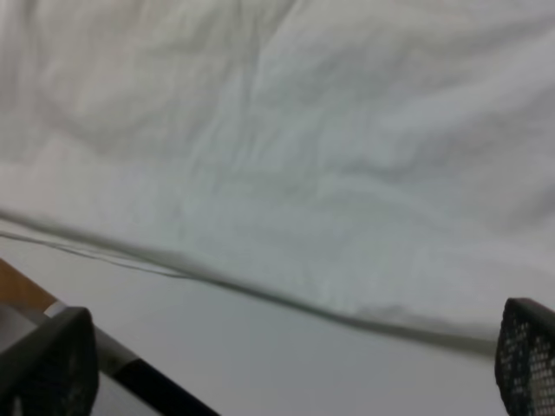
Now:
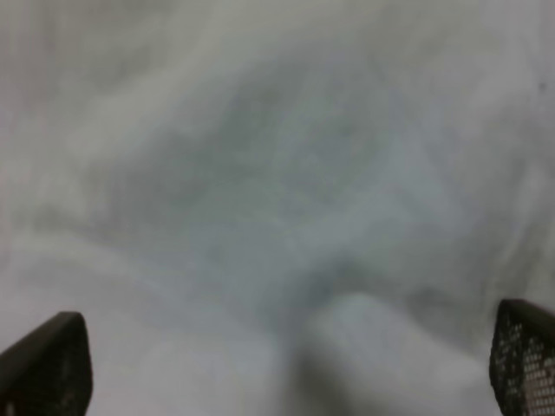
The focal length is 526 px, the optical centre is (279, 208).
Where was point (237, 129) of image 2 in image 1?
[474, 142]
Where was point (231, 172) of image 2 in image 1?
[468, 164]
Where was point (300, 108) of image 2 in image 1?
[513, 136]
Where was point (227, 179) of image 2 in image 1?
[465, 168]
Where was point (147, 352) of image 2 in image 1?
[398, 265]
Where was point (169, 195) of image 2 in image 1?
[427, 173]
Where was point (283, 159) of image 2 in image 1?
[501, 160]
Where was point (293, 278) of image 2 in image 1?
[500, 227]
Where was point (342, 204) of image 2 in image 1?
[534, 188]
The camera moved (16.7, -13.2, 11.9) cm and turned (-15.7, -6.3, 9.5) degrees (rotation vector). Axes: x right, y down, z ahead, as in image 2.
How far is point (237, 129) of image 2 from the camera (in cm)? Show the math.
Match in image 1: (474, 142)
Lens distortion: small
Corrected for the turn = (474, 142) rotated by (15.7, 6.3, -9.5) degrees = (535, -63)
Parallax in x = 535 − 237 = 298 px
Pixels from centre = 535 − 279 = 256 px
Depth = (focal length × move right − pixels from centre × move ahead) / parallax = (526 × 16.7 − 256 × 11.9) / 298 = (8784.2 − 3046.4) / 298 = 5737.8 / 298 = 19.3 cm
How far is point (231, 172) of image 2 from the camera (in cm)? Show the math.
Match in image 1: (468, 164)
Lens distortion: small
Corrected for the turn = (468, 164) rotated by (15.7, 6.3, -9.5) degrees = (529, -35)
Parallax in x = 529 − 231 = 298 px
Pixels from centre = 529 − 279 = 250 px
Depth = (focal length × move right − pixels from centre × move ahead) / parallax = (526 × 16.7 − 250 × 11.9) / 298 = (8784.2 − 2975) / 298 = 5809.2 / 298 = 19.5 cm
